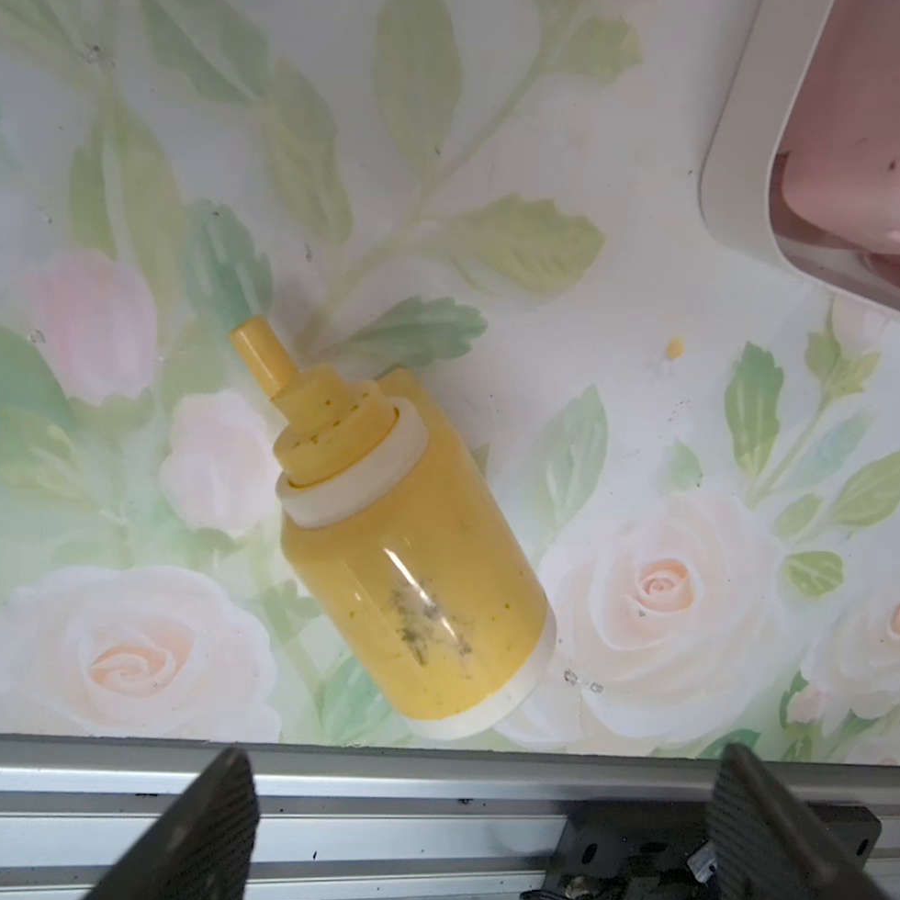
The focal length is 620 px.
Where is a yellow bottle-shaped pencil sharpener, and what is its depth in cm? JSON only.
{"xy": [402, 551], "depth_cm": 12.6}
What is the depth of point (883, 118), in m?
0.154
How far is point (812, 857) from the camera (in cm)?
7.1
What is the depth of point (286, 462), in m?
0.130
